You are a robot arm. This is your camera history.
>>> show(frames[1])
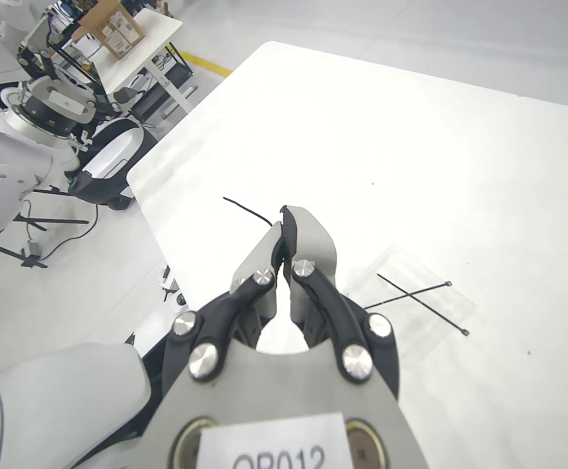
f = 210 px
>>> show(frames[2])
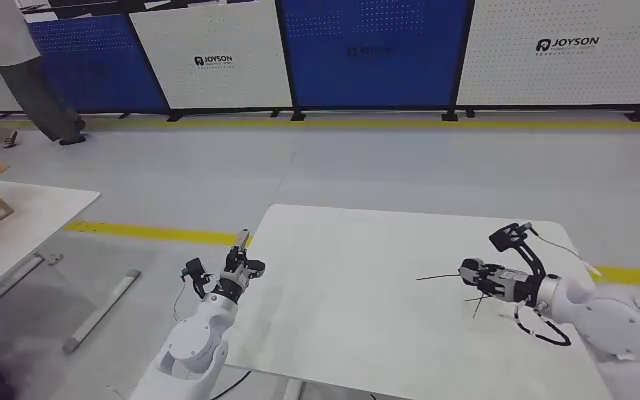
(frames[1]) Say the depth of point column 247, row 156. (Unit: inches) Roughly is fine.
17in
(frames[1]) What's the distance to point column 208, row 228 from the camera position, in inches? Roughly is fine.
16in
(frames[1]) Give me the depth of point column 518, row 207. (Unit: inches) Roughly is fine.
10in
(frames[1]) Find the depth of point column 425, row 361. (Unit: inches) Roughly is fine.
9in
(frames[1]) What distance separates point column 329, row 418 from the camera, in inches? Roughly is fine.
2in
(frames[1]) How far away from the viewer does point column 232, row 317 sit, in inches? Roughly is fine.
3in
